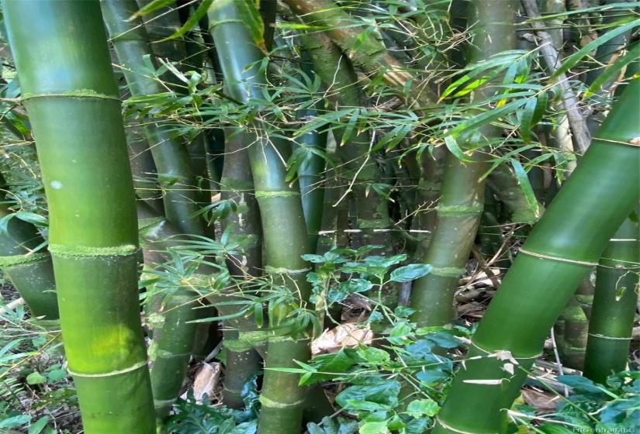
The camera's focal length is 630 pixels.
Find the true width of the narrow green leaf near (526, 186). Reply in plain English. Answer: Roughly 1.5 centimeters.
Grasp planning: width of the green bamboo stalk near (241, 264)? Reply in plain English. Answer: It measures about 7.6 centimeters.
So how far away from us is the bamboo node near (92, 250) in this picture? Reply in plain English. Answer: Roughly 84.5 centimeters from the viewpoint.
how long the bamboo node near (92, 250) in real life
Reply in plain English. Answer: I'd put the bamboo node near (92, 250) at 11.9 centimeters.
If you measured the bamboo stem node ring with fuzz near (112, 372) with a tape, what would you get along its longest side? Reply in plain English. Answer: Somewhere around 11.3 centimeters.
